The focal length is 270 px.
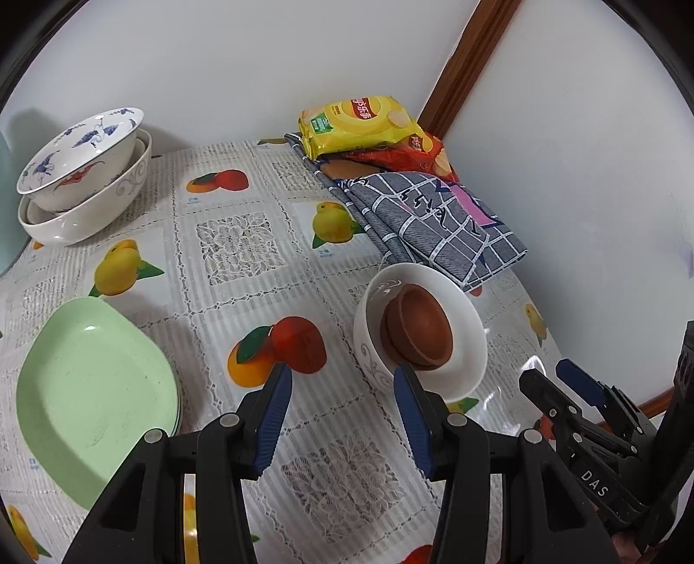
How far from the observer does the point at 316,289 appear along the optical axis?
10.12 inches

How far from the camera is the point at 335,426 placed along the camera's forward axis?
196mm

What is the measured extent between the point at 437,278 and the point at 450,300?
24 millimetres

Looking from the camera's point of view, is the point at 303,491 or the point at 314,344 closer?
the point at 303,491

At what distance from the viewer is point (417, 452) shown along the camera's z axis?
75 mm

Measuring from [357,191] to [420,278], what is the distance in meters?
0.137

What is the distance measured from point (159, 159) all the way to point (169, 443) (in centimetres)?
40.9

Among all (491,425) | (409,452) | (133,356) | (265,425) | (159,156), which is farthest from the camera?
(159,156)

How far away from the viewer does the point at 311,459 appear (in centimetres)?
17.7

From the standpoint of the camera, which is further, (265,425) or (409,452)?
(409,452)

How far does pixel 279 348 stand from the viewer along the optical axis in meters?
0.214

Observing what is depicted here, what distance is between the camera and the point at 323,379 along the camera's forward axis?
213mm

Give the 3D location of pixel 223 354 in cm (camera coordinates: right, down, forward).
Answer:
(-9.5, 4.2, 19.6)

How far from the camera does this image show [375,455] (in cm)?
19.1

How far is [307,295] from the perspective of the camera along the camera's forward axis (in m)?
0.250

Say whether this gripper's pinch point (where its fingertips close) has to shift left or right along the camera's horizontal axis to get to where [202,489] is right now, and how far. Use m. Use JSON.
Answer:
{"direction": "left", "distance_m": 0.034}

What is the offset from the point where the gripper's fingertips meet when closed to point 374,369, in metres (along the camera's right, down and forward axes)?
(0.022, 0.011, 0.046)

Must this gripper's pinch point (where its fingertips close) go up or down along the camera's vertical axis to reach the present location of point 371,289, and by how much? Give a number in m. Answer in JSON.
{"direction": "up", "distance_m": 0.044}

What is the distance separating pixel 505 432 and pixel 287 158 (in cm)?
47.7

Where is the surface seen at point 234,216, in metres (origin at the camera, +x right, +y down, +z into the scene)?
(-0.121, -0.096, 0.270)

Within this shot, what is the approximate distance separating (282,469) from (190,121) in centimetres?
46.5

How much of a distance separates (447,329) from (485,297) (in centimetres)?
15.1

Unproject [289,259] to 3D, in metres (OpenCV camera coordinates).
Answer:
(-0.054, -0.043, 0.265)

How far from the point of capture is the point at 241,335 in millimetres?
209

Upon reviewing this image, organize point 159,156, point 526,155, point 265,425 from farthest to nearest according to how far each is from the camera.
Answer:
point 526,155 > point 159,156 > point 265,425

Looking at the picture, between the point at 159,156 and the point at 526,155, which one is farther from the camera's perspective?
the point at 526,155

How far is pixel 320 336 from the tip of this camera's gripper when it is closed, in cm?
10.3
